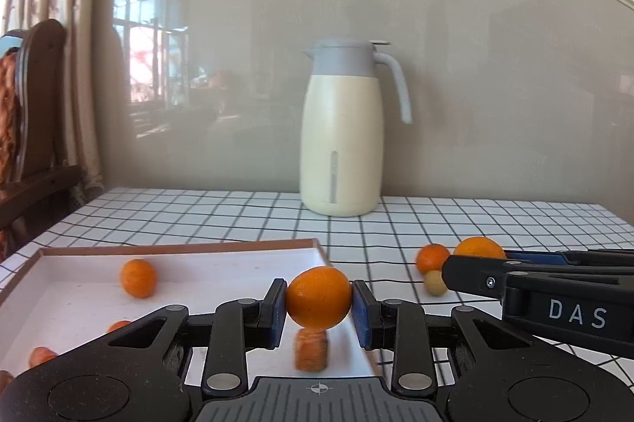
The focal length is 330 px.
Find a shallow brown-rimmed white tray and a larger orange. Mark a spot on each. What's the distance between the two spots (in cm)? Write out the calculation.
Shallow brown-rimmed white tray: at (66, 296), depth ~ 27.0 cm
Larger orange: at (318, 298), depth ~ 13.3 cm
Gap across the image ~ 28.4 cm
Depth gap = 27.0 - 13.3 = 13.7 cm
Straight-line distance = sqrt(gap across the image**2 + depth gap**2) = sqrt(28.4**2 + 13.7**2) = 31.5 cm
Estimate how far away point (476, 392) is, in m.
0.053
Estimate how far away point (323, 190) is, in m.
0.492
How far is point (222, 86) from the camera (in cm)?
57.7
